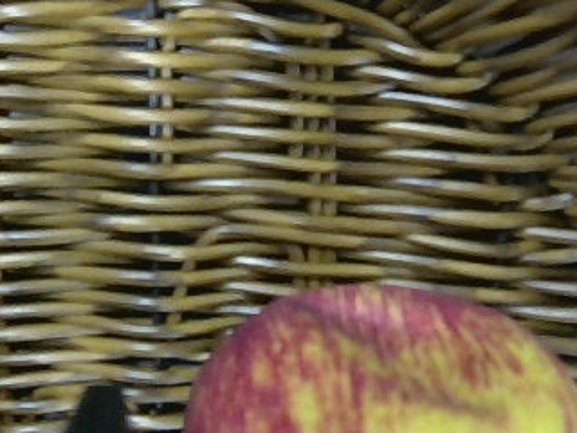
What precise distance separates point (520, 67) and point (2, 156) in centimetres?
9.4

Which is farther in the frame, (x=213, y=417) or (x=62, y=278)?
(x=62, y=278)

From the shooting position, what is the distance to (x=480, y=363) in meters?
0.11

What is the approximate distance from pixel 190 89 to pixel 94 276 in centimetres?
4.0

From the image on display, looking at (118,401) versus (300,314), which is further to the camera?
(118,401)

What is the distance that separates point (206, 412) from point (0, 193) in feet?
0.21

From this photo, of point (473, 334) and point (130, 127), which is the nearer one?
point (473, 334)

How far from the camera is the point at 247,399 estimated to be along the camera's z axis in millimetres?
109

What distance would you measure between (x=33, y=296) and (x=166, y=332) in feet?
0.09

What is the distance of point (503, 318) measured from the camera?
0.402 ft

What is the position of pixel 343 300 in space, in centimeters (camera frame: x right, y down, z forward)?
(0.8, 1.2, 12.1)

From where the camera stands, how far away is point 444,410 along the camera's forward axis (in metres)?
0.10

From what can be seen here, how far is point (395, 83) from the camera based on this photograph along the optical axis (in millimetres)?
148

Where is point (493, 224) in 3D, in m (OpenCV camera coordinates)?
(0.038, 0.001, 0.157)

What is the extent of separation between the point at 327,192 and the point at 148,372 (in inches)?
1.95

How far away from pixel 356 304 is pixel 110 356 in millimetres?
61

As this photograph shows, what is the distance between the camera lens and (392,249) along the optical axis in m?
0.16

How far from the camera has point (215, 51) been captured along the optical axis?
0.14 meters

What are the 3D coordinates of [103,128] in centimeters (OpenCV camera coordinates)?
(-3.3, -1.6, 14.8)

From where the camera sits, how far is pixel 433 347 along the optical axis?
0.11m

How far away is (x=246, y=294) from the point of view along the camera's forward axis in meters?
0.16
